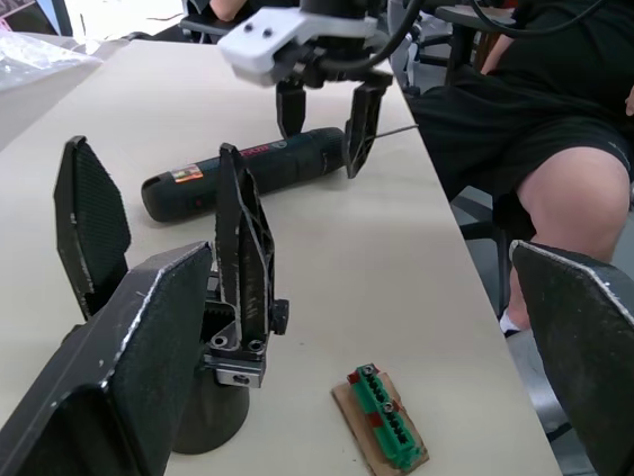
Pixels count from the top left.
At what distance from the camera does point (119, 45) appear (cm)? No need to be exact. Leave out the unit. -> 66
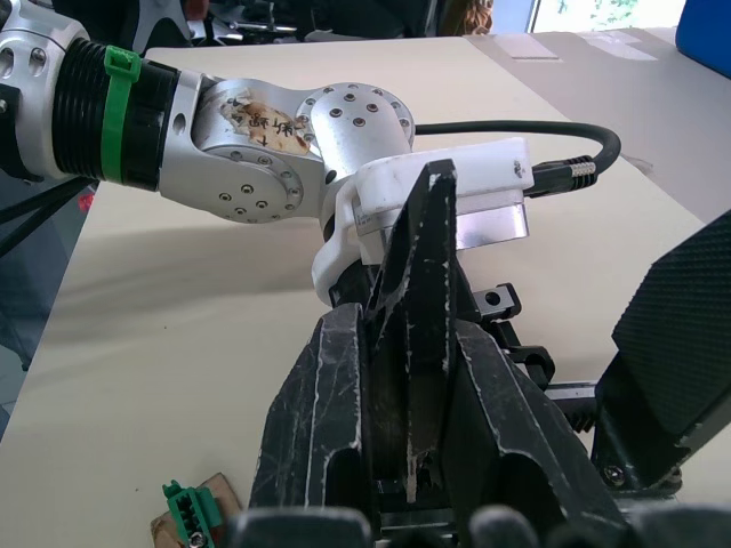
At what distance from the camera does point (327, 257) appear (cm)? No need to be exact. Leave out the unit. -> 16
